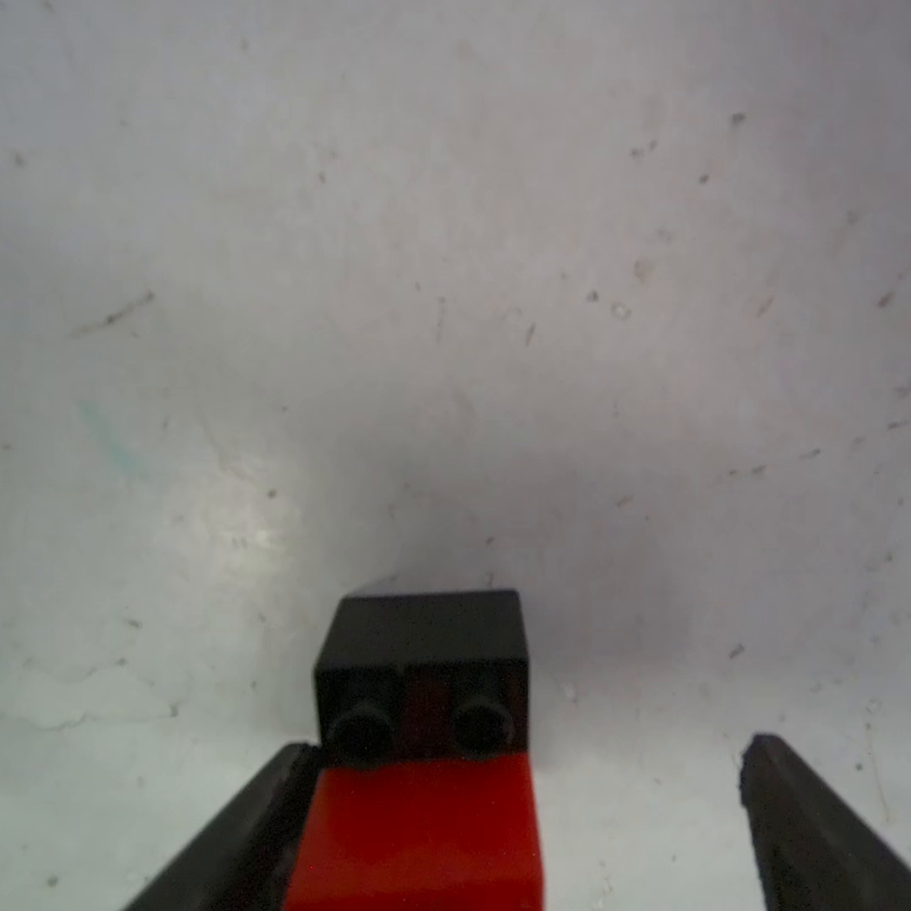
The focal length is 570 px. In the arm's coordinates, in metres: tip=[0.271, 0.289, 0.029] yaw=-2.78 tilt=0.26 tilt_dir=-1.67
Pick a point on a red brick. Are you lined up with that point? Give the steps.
Red brick: at (421, 856)
Going straight down, the gripper lands at: (531, 772)
Gap right in the picture ≈ -0.017 m
Gap up in the picture ≈ 0.006 m (as if seen from straight overhead; perspective puts the point's pixel below the landing spot)
Picture right, in the arm's axes = (cos(yaw), sin(yaw)) = (cos(-2.78), sin(-2.78)) = (-0.935, -0.354)
Picture up, in the arm's axes = (-sin(yaw), cos(yaw)) = (0.354, -0.935)
Move = gap right · picture right + gap up · picture up = -0.017 · (-0.935, -0.354) + 0.006 · (0.354, -0.935) = (0.018, 0.000) m
New position = tip + move = (0.271, 0.289) + (0.018, 0.000) = (0.289, 0.289) m
Length of the move = √(0.018² + 0.000²) = 0.018 m
Lined up (within 0.02 m)? 0.018 < 0.02, so yes
